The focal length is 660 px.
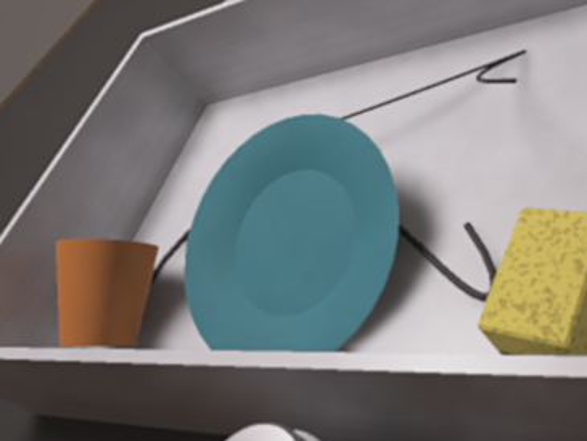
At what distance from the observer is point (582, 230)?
0.377 m

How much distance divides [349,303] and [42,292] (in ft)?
1.078

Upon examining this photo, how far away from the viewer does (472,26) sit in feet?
1.991

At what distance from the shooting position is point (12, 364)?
52.0 cm

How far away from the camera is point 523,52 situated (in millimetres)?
548

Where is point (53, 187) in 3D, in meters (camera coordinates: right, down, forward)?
(-0.232, -0.034, 0.684)

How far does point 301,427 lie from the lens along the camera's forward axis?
431mm

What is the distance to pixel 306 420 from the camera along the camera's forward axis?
41.5cm

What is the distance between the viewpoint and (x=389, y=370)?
0.306 m

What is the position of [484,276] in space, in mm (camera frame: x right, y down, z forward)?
(131, 38, 448)

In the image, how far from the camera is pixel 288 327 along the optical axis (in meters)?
0.524

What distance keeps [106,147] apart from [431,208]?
0.382 m

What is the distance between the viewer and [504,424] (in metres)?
0.318

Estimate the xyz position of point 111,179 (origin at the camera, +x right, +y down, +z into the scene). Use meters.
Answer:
(-0.191, -0.045, 0.735)
